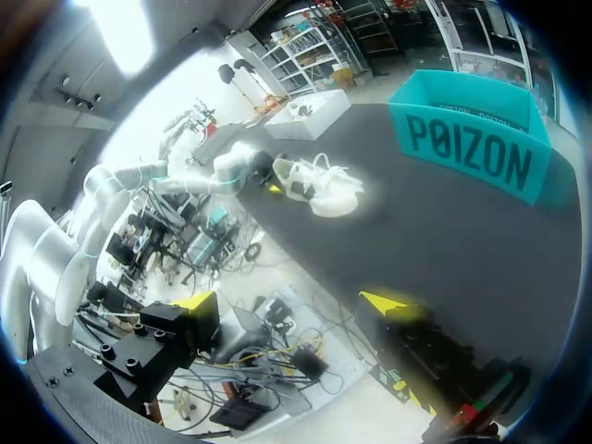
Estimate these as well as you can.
nearer the camera? the spot at pixel (244, 215) or the spot at pixel (343, 140)
the spot at pixel (343, 140)
Please give distance of the spot at pixel (298, 141) from the spot at pixel (196, 145). Roughly is fine.
421 centimetres
Please report the distance between the lens and the spot at pixel (192, 89). Roughly is fine.
339 centimetres
What's the straight distance from the spot at pixel (329, 171) over to the spot at pixel (244, 215)? Roughly is fine.
192 centimetres
The spot at pixel (329, 171) — depth? Roughly is fine.
44 centimetres
Next, the distance between the spot at pixel (192, 89) and the spot at pixel (300, 240). Roughly is fine.
493 centimetres
What's the camera's distance to the spot at pixel (300, 240)? Roughly is fine.
50 centimetres
Is it the case that the spot at pixel (196, 145) is closer to the camera than the spot at pixel (298, 141)? (yes/no)
no
